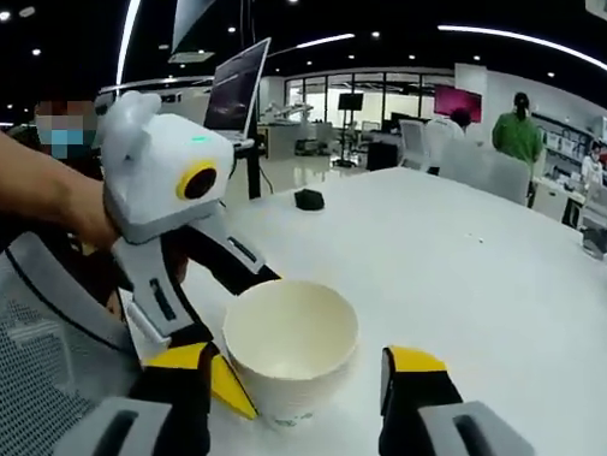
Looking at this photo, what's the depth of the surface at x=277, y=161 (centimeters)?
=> 488.3cm or so.
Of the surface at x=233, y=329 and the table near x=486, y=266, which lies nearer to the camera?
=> That would be the surface at x=233, y=329.
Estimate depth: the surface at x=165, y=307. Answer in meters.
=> It's about 0.124m away.
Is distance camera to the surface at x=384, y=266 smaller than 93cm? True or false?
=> true
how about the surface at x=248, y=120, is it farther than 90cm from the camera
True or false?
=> false
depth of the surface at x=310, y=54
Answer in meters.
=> I'd estimate 4.913m.
